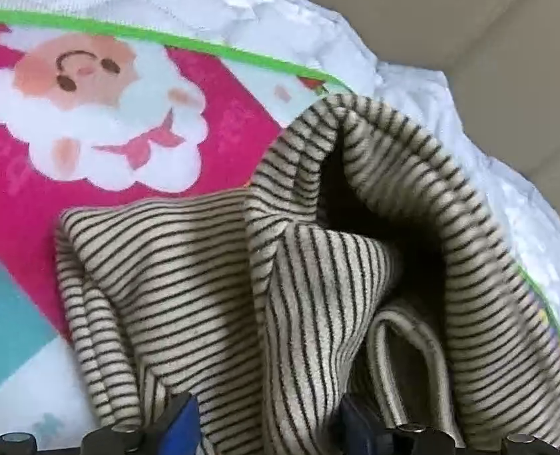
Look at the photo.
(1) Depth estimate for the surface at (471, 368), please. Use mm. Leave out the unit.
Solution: 123
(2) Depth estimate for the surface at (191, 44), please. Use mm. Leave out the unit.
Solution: 293
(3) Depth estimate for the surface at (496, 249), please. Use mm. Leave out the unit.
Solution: 124
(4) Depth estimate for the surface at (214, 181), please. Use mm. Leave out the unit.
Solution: 238
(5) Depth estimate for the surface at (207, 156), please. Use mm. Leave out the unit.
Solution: 244
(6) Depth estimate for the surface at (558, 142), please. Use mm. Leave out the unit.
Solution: 541
